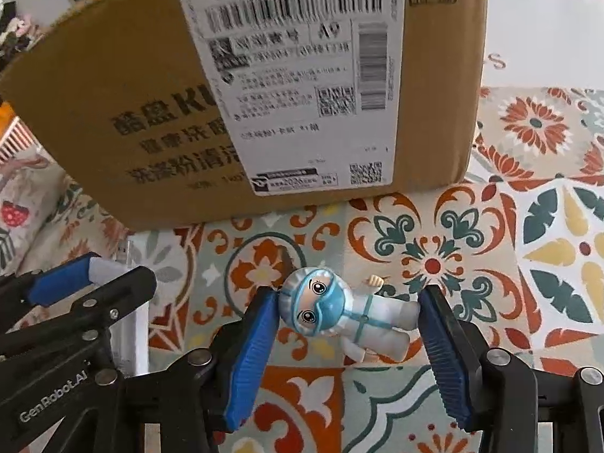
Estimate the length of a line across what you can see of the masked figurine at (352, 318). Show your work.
Real size ≈ 4.7 cm
Opposite edges: (280, 291), (410, 340)
Size in pixels = √((410 - 280)² + (340 - 291)²) = 139 px
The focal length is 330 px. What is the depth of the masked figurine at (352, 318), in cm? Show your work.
Depth = focal length × real size / size in pixels = 330 × 4.7 / 139 = 11.2 cm
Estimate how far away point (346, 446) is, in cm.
12.4
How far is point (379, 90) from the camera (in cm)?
12.6
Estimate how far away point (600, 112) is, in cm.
20.4
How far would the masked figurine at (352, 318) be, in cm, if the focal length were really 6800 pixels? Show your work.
Depth = focal length × real size / size in pixels = 6800 × 4.7 / 139 = 229.9 cm
